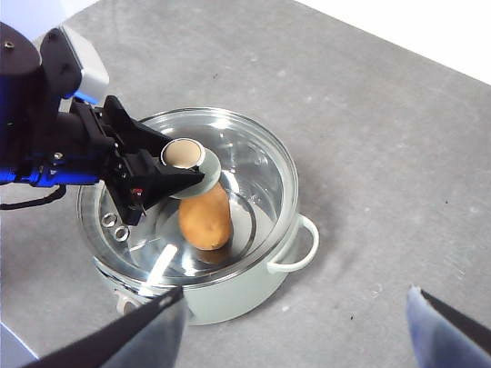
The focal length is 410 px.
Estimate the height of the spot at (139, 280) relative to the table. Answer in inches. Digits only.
5.3
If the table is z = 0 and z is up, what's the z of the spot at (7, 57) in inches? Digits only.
12.9
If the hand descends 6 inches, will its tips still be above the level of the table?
Yes.
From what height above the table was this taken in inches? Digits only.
20.3
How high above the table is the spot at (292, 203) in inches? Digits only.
5.2
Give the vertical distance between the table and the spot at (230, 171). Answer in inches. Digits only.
3.3
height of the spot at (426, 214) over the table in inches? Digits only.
0.0
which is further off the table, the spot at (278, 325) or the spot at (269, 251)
spot at (269, 251)
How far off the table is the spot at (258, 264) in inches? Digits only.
5.1
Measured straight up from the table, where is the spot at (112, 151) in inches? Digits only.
8.9
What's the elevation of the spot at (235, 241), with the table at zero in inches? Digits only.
1.8
